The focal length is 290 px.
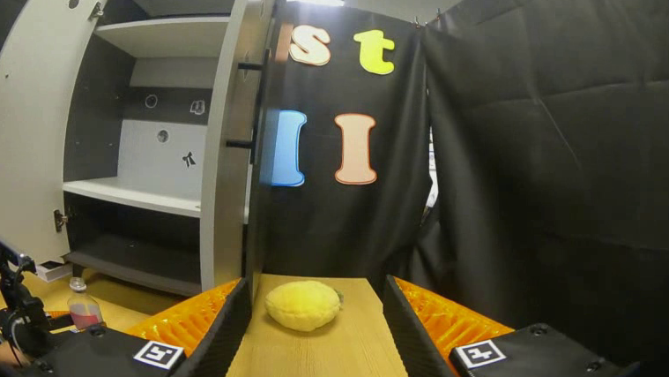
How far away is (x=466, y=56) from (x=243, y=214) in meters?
0.989

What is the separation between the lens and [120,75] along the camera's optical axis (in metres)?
0.574

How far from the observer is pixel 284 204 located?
1.034m

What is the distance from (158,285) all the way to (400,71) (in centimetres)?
126.4

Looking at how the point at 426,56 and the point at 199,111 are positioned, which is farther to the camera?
the point at 426,56

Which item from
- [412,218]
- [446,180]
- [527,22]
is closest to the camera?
[527,22]

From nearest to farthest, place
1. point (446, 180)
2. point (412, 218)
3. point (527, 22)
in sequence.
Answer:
point (527, 22), point (446, 180), point (412, 218)

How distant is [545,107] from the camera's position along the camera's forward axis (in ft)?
1.938

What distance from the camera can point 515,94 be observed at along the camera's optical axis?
0.688m

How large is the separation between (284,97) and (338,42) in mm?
387

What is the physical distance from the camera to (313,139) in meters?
1.031

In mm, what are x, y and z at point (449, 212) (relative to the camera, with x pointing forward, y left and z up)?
(958, -416, -104)

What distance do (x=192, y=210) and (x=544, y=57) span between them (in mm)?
1023

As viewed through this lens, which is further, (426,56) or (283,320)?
(426,56)

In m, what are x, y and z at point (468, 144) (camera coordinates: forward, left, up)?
(0.903, -0.474, 0.165)

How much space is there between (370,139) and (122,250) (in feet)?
3.279

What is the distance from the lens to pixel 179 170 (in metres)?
0.714

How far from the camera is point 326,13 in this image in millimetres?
1040

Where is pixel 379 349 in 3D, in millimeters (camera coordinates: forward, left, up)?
(612, -121, -469)

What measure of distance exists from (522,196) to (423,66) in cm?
80.0

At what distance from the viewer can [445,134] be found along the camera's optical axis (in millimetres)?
1015

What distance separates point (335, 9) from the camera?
1.050m
